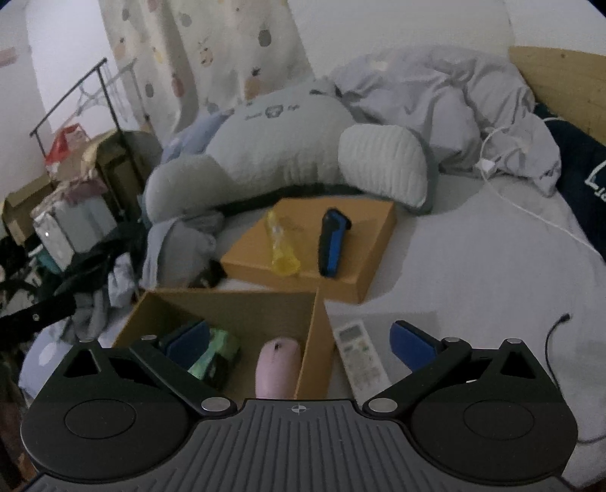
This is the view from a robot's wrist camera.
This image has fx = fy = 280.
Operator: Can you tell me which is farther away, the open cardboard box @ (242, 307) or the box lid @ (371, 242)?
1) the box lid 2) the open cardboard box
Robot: 1)
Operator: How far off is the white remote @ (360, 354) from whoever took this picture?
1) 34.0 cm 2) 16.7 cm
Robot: 1)
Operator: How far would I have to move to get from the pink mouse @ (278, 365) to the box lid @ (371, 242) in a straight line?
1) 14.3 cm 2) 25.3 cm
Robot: 2)
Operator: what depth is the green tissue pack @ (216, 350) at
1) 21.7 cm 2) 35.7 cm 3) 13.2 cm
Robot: 2)
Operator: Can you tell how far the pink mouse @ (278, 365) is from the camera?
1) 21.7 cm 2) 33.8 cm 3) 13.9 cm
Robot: 2)
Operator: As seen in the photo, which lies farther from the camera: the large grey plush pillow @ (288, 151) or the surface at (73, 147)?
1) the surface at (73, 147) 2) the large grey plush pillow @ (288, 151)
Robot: 1)
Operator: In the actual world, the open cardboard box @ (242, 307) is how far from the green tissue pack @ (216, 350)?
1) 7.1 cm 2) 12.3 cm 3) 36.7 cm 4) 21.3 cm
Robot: 1)
